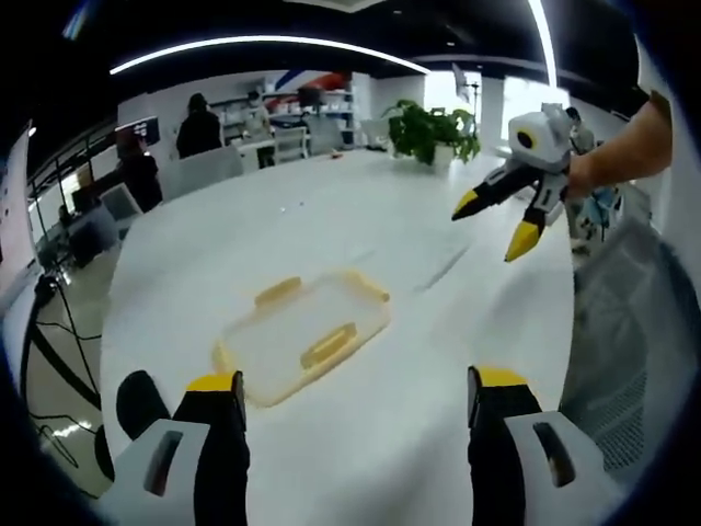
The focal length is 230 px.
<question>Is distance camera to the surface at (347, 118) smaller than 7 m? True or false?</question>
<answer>true</answer>
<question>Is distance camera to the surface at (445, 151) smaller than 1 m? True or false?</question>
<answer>true</answer>
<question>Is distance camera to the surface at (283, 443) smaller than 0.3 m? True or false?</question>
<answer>true</answer>
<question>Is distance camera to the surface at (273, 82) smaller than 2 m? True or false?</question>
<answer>false</answer>
